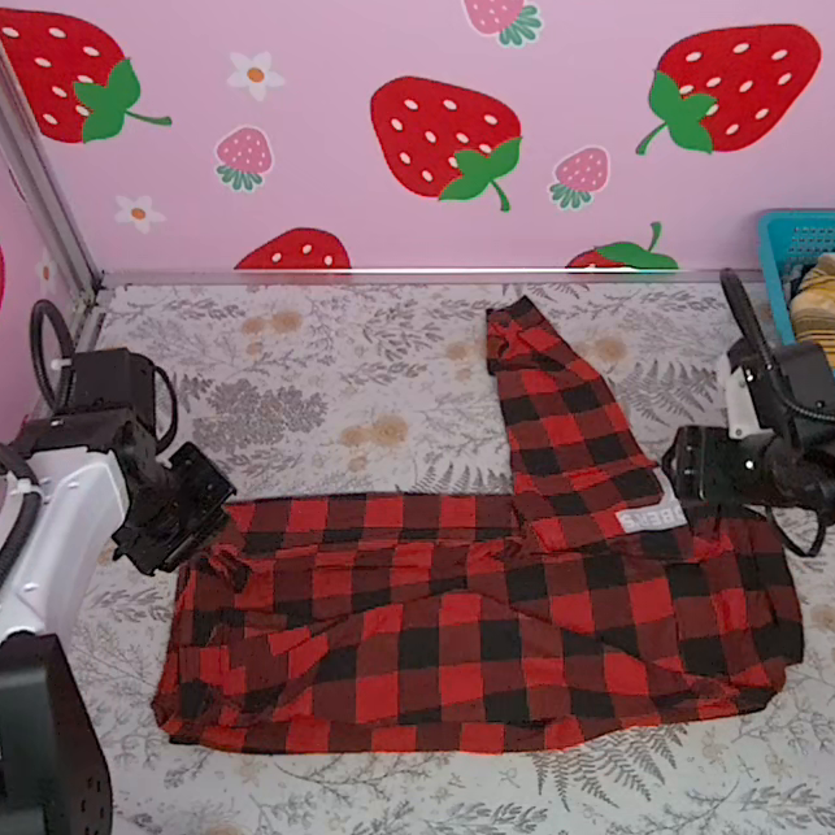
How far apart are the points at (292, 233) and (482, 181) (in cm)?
26.8
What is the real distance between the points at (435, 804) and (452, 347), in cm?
52.7
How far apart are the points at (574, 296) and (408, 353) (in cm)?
23.2
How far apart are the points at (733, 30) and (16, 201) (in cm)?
84.0
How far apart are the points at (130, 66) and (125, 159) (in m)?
0.122
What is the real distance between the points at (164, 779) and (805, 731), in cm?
58.0
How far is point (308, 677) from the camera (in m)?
0.881
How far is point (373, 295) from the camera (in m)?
1.223
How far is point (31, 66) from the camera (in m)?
1.024
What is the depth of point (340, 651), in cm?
89.8
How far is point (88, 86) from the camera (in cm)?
105.5
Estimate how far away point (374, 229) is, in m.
1.217
